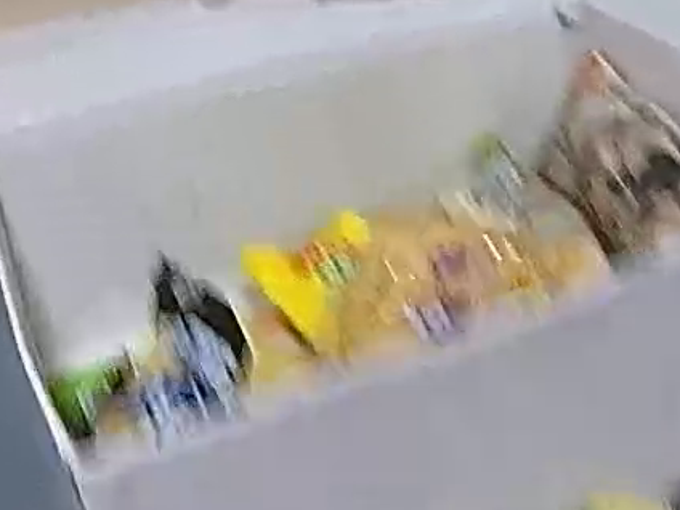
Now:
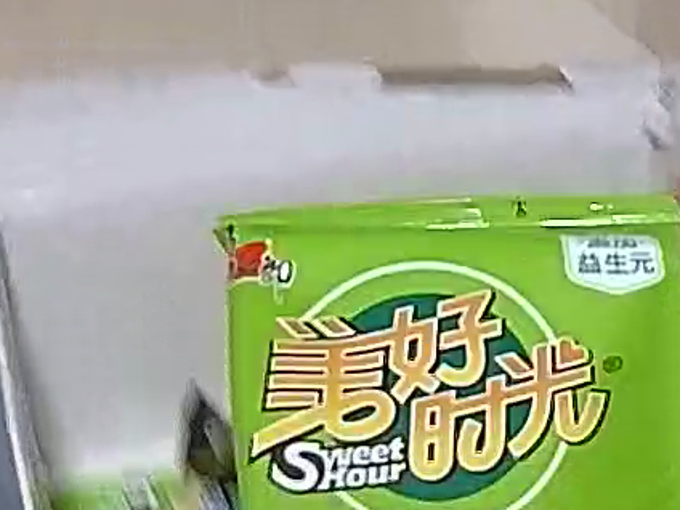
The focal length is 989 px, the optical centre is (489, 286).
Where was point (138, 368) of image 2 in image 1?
[122, 258]
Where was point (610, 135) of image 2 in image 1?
[524, 19]
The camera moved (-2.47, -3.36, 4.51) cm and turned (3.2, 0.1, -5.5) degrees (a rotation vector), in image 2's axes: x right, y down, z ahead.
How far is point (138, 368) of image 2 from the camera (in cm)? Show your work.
Match in image 1: (122, 258)
Lens distortion: too large to triangulate
Estimated depth ~ 36.3 cm
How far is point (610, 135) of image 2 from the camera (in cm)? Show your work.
Match in image 1: (524, 19)
Lens distortion: too large to triangulate
Estimated depth ~ 42.6 cm
